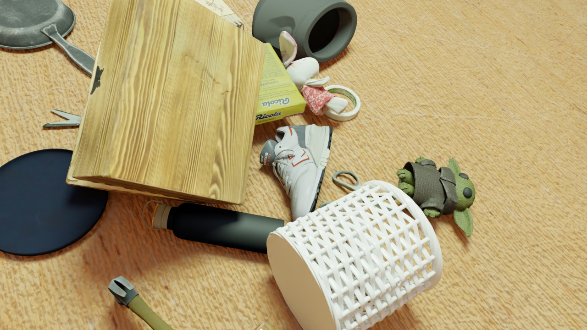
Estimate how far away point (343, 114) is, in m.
0.928
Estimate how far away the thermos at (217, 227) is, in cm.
69.7
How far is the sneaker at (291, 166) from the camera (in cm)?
78.2
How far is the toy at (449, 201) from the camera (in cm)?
80.0
